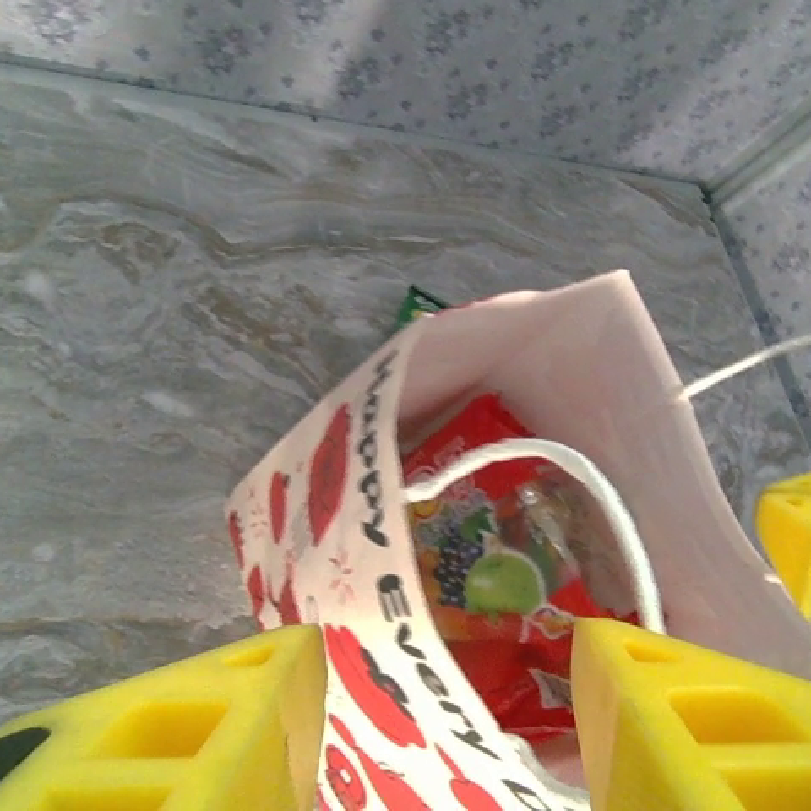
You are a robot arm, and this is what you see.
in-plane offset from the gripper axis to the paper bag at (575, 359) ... Right: 6.1 cm, down: 4.2 cm.
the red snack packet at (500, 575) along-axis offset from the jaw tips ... 17.0 cm.
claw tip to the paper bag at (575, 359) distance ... 23.4 cm.
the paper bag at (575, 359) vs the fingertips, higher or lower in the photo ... Higher.
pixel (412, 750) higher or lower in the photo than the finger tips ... Lower.
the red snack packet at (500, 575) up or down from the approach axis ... Down.
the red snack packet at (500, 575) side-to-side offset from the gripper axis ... Right: 2.6 cm.
